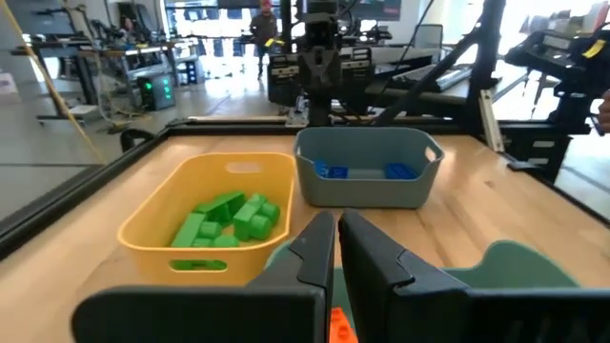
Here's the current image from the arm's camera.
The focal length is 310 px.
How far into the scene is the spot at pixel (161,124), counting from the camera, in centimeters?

378.2cm

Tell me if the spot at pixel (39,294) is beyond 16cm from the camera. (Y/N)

Y

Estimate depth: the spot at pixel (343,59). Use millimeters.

541mm

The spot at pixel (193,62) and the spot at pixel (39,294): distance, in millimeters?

5581mm

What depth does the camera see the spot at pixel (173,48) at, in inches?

193.2in

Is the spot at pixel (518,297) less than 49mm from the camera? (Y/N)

Y

